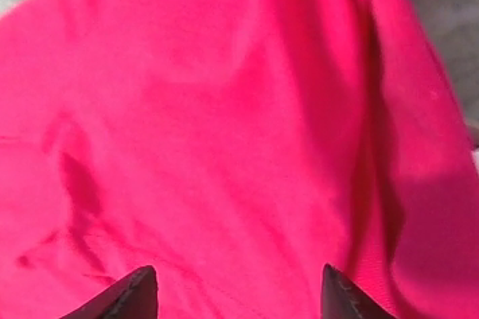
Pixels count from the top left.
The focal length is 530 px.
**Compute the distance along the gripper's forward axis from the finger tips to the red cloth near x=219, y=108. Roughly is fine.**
~6 cm

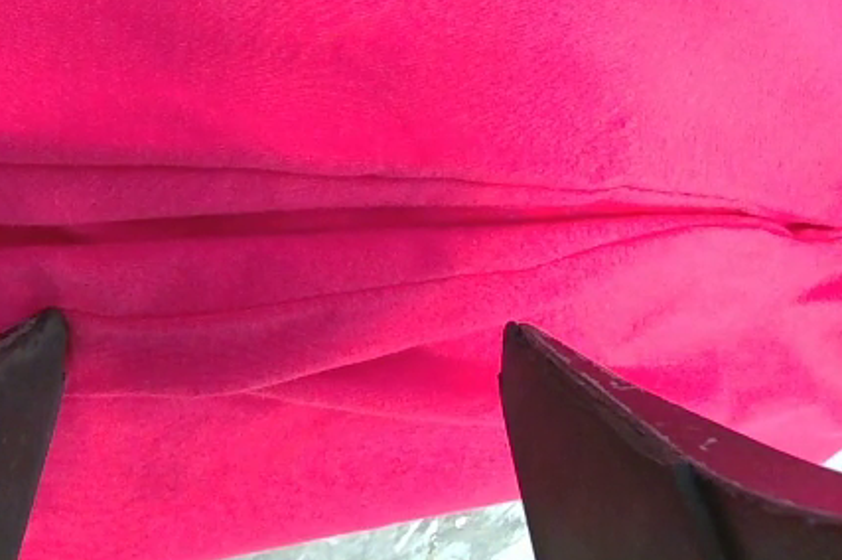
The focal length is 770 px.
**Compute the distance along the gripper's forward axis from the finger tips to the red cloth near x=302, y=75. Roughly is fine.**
~4 cm

